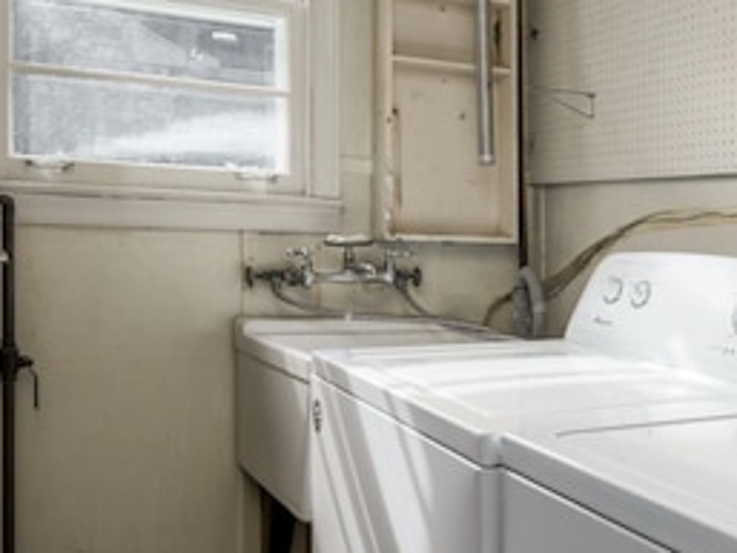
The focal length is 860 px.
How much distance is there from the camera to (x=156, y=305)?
2.36 meters

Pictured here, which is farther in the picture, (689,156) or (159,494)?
(159,494)

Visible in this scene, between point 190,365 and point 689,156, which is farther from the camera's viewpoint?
point 190,365

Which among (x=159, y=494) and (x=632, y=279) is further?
(x=159, y=494)

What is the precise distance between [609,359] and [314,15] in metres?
1.39

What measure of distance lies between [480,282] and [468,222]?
19 centimetres

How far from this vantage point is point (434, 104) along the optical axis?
253 cm

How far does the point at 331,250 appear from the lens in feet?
8.14

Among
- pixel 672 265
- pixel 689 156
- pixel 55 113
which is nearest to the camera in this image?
pixel 672 265

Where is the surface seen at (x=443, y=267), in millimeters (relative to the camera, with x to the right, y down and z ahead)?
(234, -25, 2572)

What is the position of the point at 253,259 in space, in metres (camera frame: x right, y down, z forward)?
(-0.29, -0.05, 2.43)

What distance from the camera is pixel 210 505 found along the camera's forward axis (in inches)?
94.7

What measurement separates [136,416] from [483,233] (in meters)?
1.08

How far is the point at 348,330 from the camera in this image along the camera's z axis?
7.62 ft

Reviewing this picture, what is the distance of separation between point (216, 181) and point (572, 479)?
5.78ft

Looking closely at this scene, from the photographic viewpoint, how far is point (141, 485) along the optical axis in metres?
2.35

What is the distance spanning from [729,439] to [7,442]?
1771mm

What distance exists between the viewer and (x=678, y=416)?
3.37 ft

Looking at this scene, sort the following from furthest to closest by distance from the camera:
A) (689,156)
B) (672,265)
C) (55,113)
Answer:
(55,113), (689,156), (672,265)

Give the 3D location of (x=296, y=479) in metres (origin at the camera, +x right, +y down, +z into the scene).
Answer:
(-0.14, 0.43, 1.86)

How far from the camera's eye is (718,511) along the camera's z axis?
65 cm

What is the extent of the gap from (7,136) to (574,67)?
1.48 m

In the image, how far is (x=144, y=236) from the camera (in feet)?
7.70
